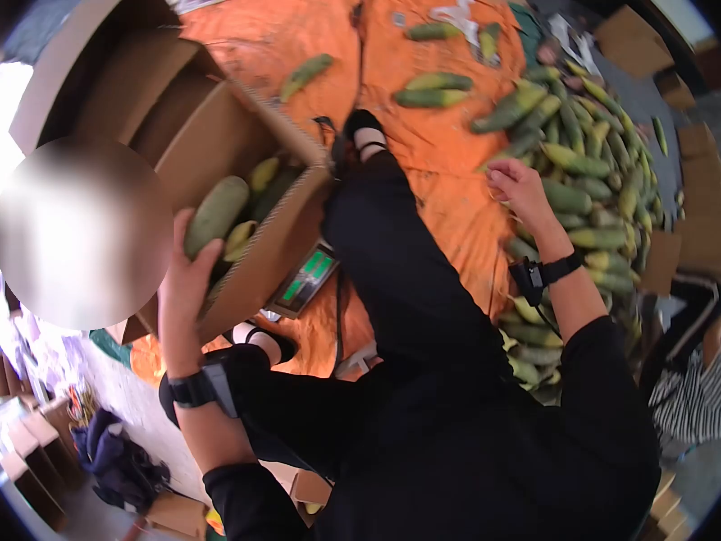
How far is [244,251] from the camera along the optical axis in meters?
0.29

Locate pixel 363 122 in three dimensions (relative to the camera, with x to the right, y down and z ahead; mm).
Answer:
(8, -397, 667)

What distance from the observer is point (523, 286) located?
347 mm

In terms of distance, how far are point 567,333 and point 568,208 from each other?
45.1 cm

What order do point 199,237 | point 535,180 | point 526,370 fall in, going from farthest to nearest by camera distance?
point 526,370
point 535,180
point 199,237

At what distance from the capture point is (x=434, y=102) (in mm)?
658

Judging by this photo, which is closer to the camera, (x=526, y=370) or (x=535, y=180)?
(x=535, y=180)

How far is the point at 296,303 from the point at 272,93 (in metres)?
0.60

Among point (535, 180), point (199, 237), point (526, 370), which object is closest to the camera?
point (199, 237)

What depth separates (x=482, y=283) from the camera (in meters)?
0.72

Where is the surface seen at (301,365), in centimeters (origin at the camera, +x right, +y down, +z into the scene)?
(-16.1, 26.1, 71.8)

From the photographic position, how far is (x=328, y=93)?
2.148 feet

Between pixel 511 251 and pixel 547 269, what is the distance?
1.373ft

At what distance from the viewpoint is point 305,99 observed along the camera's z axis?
657mm

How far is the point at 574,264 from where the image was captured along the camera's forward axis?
1.760 ft

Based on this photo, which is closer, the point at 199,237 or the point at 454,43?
the point at 199,237

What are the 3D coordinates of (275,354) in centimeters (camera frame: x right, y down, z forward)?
(-19.8, 19.6, 60.5)

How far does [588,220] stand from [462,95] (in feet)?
1.70

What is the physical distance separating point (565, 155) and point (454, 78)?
391mm

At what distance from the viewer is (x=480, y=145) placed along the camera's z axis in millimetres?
700

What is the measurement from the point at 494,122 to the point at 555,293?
579 mm

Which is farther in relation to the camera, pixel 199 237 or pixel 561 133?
pixel 561 133

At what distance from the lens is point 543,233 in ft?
1.02
